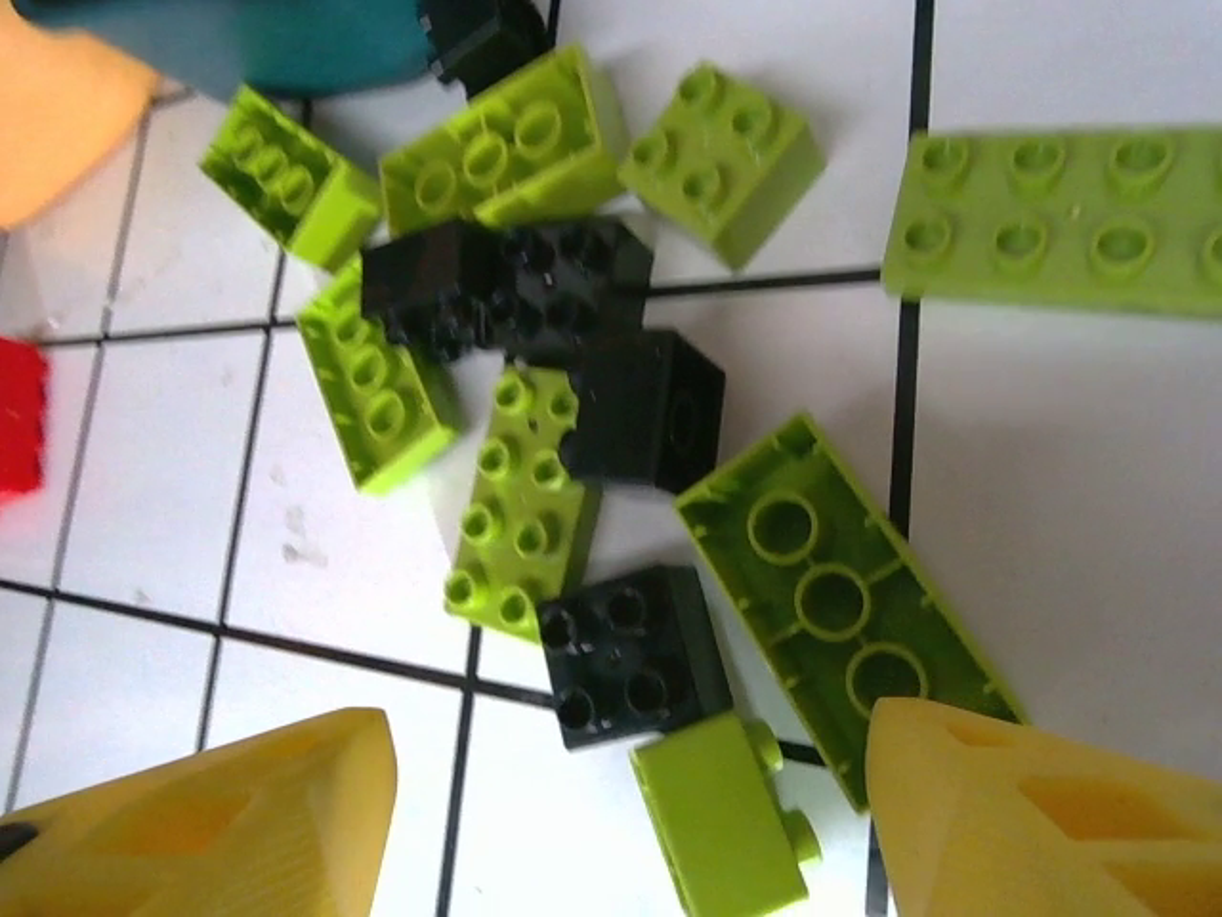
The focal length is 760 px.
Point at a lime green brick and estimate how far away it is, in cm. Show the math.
Pixel: (728, 161)
Edge pixels: (663, 113), (790, 209)
Apparent span = sqrt((790 - 663)**2 + (209 - 113)**2) = 159 px
True span ~ 3.5 cm
Depth = focal length * true span / apparent span = 760 * 3.5 / 159 = 16.7 cm
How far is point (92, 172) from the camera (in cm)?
32.0
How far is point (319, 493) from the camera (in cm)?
22.6
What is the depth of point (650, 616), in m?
0.146
